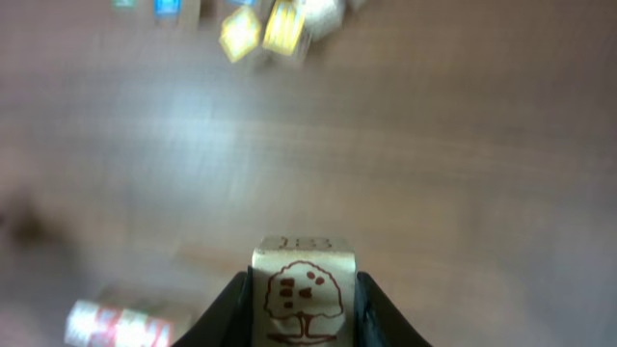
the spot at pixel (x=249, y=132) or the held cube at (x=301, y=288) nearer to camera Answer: The held cube at (x=301, y=288), by the look of it.
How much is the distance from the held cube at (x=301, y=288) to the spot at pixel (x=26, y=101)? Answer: roughly 46.0 cm
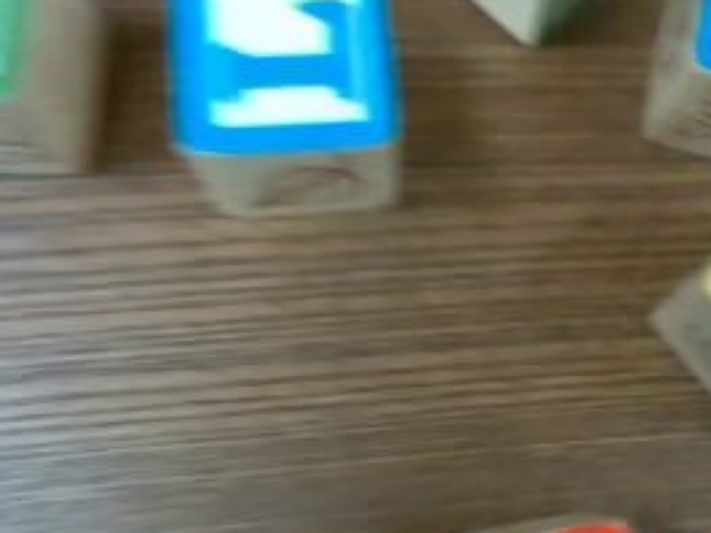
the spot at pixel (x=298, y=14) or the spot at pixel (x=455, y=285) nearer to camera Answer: The spot at pixel (x=298, y=14), by the look of it.
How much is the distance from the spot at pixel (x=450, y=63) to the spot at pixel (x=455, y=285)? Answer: roughly 4.3 cm
